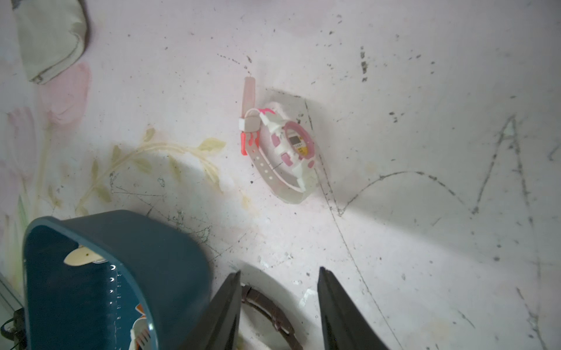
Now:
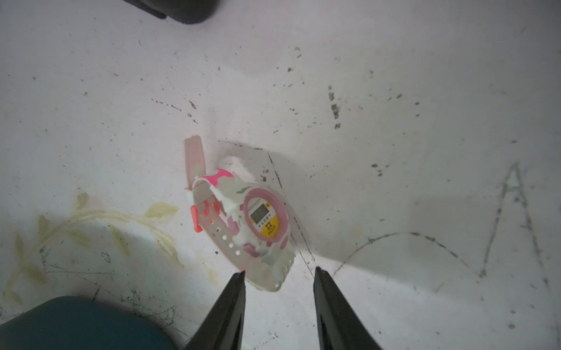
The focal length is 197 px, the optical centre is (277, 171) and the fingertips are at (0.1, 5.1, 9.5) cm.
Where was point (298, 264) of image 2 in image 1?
[317, 195]
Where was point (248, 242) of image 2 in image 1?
[285, 152]
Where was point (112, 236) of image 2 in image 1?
[168, 165]
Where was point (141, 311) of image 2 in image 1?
[183, 229]
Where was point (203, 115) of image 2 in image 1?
[256, 68]
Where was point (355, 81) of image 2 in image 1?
[383, 43]
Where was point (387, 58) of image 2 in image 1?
[412, 25]
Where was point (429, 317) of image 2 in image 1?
[425, 247]
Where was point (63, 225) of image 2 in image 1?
[131, 154]
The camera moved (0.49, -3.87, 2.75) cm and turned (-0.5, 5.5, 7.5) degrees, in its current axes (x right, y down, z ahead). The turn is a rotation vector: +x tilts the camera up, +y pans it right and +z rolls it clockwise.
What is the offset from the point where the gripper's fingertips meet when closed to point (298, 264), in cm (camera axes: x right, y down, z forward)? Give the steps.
Same point in image 1: (317, 195)
Lens distortion: small
Without the rotation = (317, 195) rotated by (0.5, -5.5, -7.5) degrees = (300, 189)
Disparity in y = 189 - 264 = -75 px
Pixels from centre = 189 - 171 = 18 px
Depth = (focal length * move down - pixels from centre * move ahead) / disparity = (197 * (-3.87) - 18 * 2.75) / (-75) = (-762.39 - 49.5) / (-75) = -811.89 / (-75) = 10.8 cm
Right of the camera ~ 1.2 cm
Down from the camera ~ 4.8 cm
From the fingertips = (right, down, depth) - fingertips = (1.2, 4.8, 10.8) - (0.1, 5.1, 9.5) = (1.1, -0.3, 1.3) cm
Between the fingers? maybe
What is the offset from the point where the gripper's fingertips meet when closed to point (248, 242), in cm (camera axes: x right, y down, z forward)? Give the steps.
Same point in image 1: (285, 152)
Lens distortion: small
Without the rotation = (285, 152) rotated by (0.5, -5.5, -7.5) degrees = (263, 151)
Disparity in y = 151 - 242 = -91 px
Pixels from centre = 151 - 171 = -20 px
Depth = (focal length * move down - pixels from centre * move ahead) / disparity = (197 * (-3.87) - (-20) * 2.75) / (-91) = (-762.39 - (-55)) / (-91) = -707.39 / (-91) = 7.8 cm
Right of the camera ~ -1.2 cm
Down from the camera ~ 2.6 cm
From the fingertips = (right, down, depth) - fingertips = (-1.2, 2.6, 7.8) - (0.1, 5.1, 9.5) = (-1.3, -2.5, -1.7) cm
Between the fingers? no
